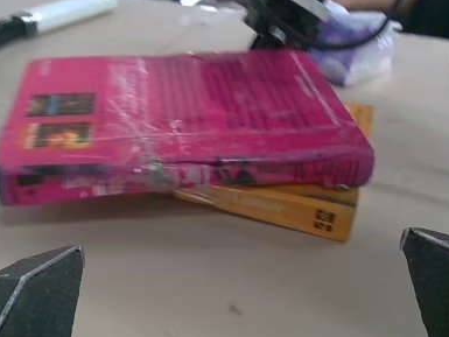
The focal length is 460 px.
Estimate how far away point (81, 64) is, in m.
0.375
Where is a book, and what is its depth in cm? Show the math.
Location: (176, 113)
Edge pixels: (0, 133), (350, 114)
Size in pixels = √((350 - 0)² + (133 - 114)²) = 351 px
Physical size ≈ 23.1 cm
Depth = focal length × physical size / size in pixels = 460 × 23.1 / 351 = 30.3 cm
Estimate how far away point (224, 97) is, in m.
0.334
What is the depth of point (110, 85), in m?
0.347
